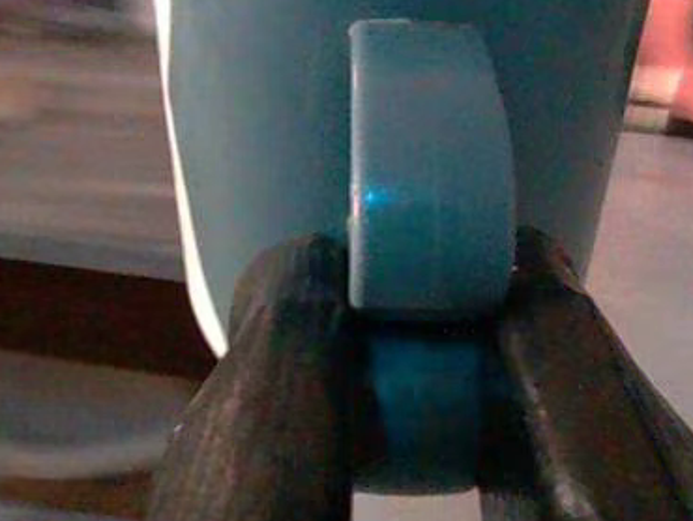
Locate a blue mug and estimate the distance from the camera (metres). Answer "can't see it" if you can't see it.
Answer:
(392,42), 0.084 m
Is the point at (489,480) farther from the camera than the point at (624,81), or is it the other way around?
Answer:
the point at (624,81)
